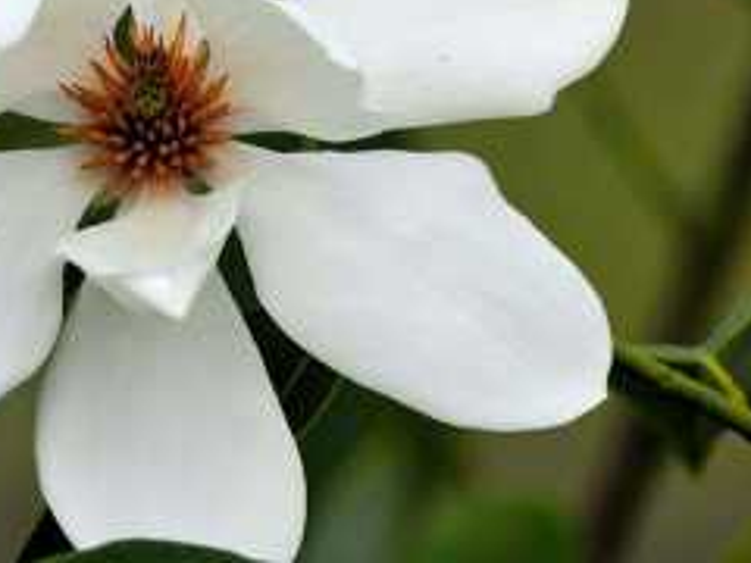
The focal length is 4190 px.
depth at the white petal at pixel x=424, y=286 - 16.8 in
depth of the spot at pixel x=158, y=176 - 17.4 in
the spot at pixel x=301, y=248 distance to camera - 17.1 in
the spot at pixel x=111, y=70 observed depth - 17.6 in
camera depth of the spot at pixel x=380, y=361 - 16.8 in
